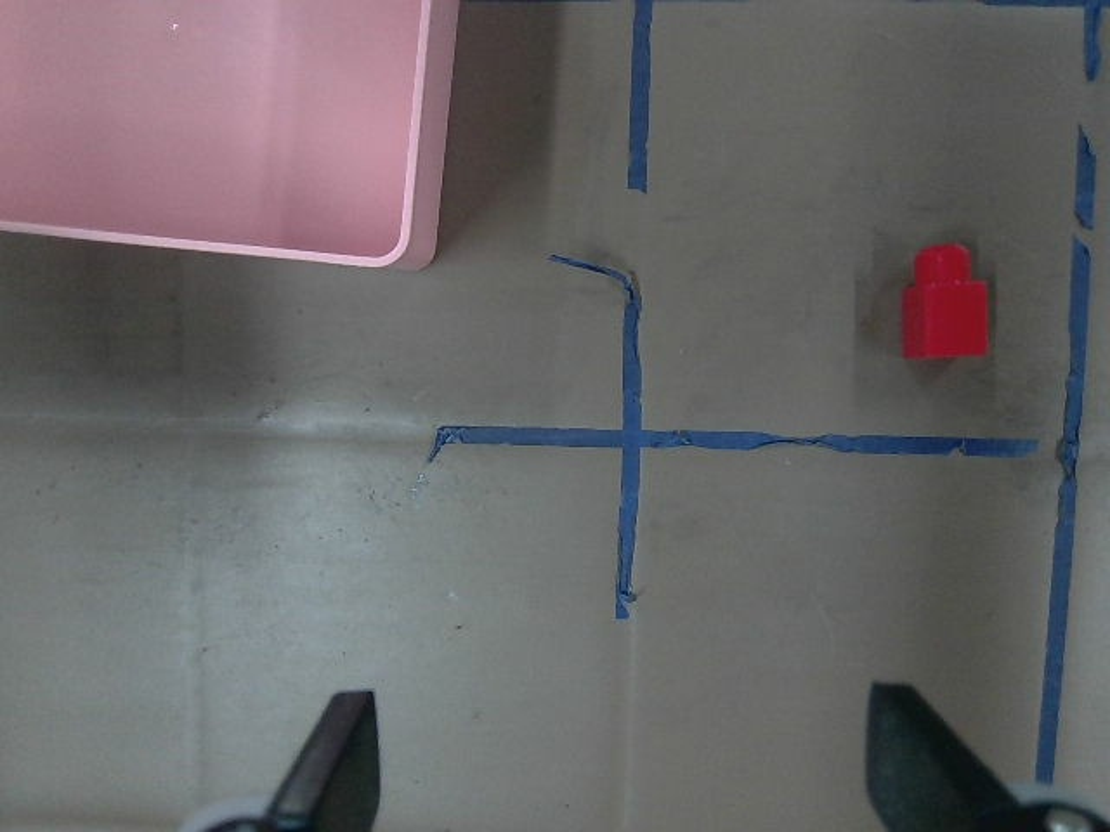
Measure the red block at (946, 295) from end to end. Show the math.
True size ≈ 5.9 cm
Edges: (946, 245), (946, 359)
Size in the image = 359 - 245 = 114 px
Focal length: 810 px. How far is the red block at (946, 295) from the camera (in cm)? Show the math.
Distance from the camera = focal length · true size / size in the image = 810 · 5.9 / 114 = 41.9 cm
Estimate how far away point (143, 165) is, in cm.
44.4
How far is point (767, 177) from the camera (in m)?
0.434
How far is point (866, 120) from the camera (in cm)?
43.0
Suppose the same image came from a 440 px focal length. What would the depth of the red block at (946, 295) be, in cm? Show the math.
Distance from the camera = focal length · true size / size in the image = 440 · 5.9 / 114 = 22.8 cm
